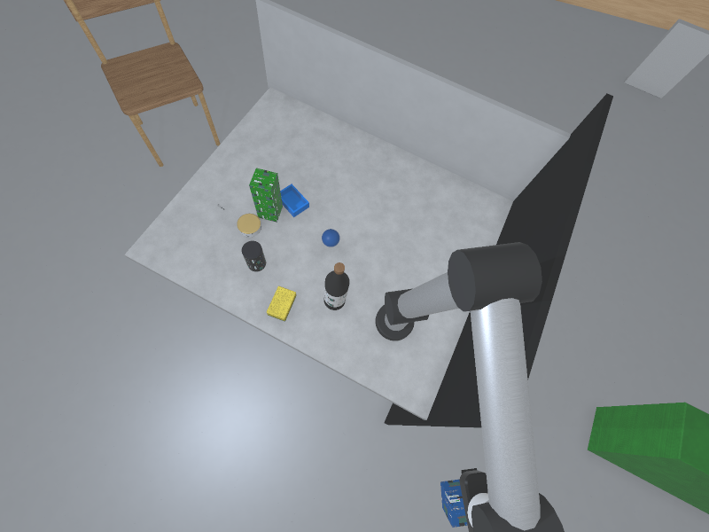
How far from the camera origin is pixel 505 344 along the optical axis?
1.874ft

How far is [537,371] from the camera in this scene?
6.902 feet

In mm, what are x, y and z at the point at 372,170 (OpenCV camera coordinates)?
(75, -394, 1552)

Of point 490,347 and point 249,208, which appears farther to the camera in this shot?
point 249,208

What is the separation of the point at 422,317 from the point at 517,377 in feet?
1.740

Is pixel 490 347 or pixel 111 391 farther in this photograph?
pixel 111 391

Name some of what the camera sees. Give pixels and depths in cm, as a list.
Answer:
- tray (293, 200): 145.8 cm
- can (253, 255): 122.7 cm
- sponge (281, 303): 126.3 cm

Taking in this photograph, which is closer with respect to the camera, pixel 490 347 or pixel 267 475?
pixel 490 347

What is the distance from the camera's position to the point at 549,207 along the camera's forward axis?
106.7cm

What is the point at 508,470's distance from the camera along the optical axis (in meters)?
0.576

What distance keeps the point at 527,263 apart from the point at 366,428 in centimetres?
158.8

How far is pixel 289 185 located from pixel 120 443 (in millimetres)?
1478

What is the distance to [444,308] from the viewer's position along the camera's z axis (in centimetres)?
78.0

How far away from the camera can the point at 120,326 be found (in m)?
1.986

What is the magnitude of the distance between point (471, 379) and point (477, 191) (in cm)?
86.5

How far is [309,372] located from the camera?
1986 millimetres

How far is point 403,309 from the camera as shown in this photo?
102.4 cm

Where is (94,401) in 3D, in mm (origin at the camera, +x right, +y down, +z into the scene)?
(-1276, 663, 1839)
